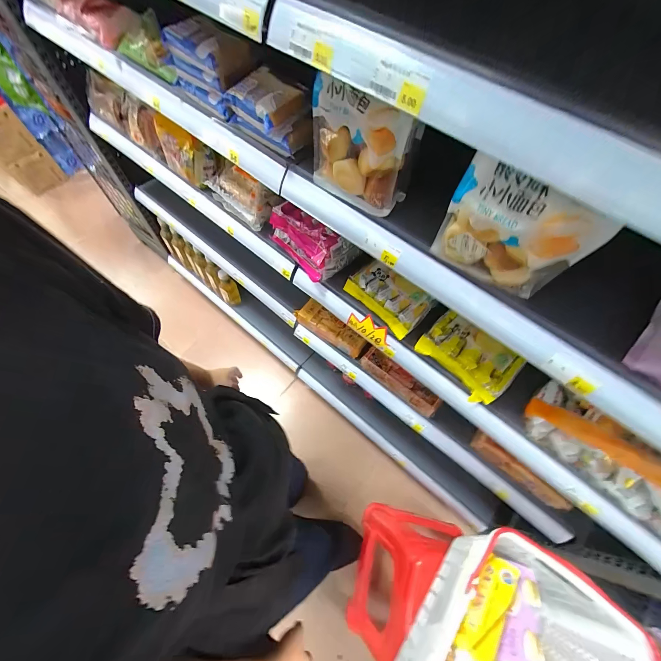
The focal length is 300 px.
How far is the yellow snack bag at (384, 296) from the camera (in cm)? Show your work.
Opposite edges: (359, 269), (419, 323)
Actual span ≈ 17.4 cm
Apparent span = √((419 - 359)² + (323 - 269)²) = 81 px
Distance from the camera = focal length · actual span / apparent span = 300 · 17.4 / 81 = 64.4 cm
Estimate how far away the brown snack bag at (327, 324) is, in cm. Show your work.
Opposite edges: (301, 307), (363, 354)
Actual span ≈ 23.6 cm
Apparent span = √((363 - 301)² + (354 - 307)²) = 78 px
Distance from the camera = focal length · actual span / apparent span = 300 · 23.6 / 78 = 90.8 cm
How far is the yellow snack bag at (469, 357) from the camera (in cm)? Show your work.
Opposite edges: (429, 329), (508, 388)
Actual span ≈ 19.4 cm
Apparent span = √((508 - 429)² + (388 - 329)²) = 99 px
Distance from the camera = focal length · actual span / apparent span = 300 · 19.4 / 99 = 58.8 cm
